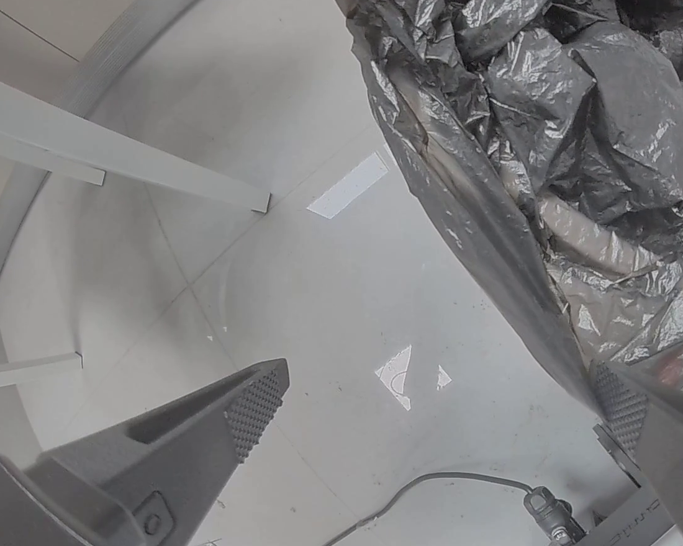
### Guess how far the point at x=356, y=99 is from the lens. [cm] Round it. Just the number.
37

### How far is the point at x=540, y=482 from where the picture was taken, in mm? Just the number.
300

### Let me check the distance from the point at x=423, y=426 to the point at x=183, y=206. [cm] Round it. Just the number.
43

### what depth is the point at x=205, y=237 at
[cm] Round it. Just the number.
45

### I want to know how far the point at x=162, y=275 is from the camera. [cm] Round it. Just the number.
47

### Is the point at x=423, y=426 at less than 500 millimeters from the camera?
yep

